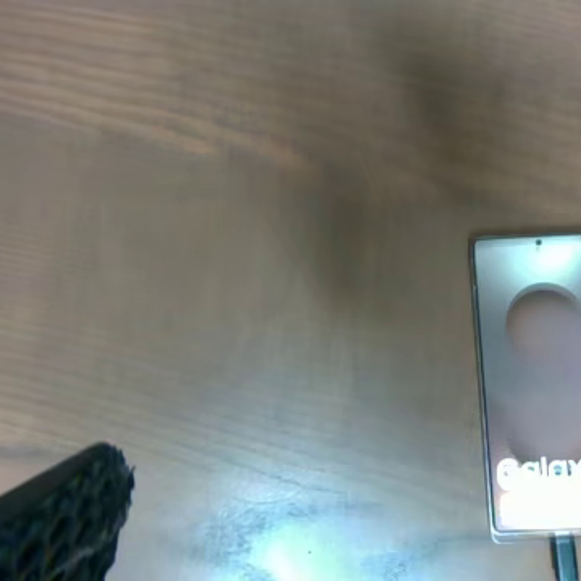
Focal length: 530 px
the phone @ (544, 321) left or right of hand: Right.
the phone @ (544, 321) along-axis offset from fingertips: 18.4 cm.
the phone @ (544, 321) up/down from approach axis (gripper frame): Down by 7.2 cm.
